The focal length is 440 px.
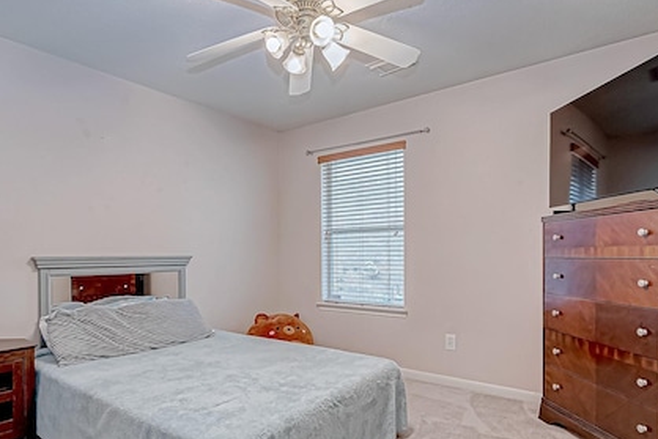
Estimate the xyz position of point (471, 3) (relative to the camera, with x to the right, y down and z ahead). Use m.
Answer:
(0.74, -1.15, 2.44)

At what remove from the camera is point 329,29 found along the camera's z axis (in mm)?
1748

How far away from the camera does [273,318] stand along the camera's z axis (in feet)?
13.1

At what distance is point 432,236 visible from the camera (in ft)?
12.5

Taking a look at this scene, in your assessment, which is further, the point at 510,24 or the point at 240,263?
the point at 240,263

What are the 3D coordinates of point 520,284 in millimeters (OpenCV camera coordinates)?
(1368, 468, 3407)

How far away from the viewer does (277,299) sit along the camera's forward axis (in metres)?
4.71

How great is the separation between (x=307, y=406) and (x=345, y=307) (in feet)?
7.75

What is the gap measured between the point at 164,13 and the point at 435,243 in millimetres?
2652

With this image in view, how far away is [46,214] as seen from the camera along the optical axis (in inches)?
109

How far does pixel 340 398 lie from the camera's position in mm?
2085

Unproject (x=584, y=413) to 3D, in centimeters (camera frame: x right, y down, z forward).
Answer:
(141, 108, 267)

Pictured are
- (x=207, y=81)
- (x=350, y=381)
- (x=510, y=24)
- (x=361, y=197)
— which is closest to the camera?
(x=350, y=381)

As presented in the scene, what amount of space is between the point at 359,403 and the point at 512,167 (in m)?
2.16

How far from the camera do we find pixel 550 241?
2.98m

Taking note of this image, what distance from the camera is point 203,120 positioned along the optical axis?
3.93 m

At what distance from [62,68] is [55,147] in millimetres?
559

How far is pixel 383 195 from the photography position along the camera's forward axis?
4.11 metres

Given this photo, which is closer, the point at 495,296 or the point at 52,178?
the point at 52,178

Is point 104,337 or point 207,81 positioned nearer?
point 104,337

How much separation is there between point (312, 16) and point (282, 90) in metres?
1.71

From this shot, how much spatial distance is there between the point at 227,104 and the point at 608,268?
9.99ft

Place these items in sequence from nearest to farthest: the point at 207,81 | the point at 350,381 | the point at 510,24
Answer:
the point at 350,381, the point at 510,24, the point at 207,81
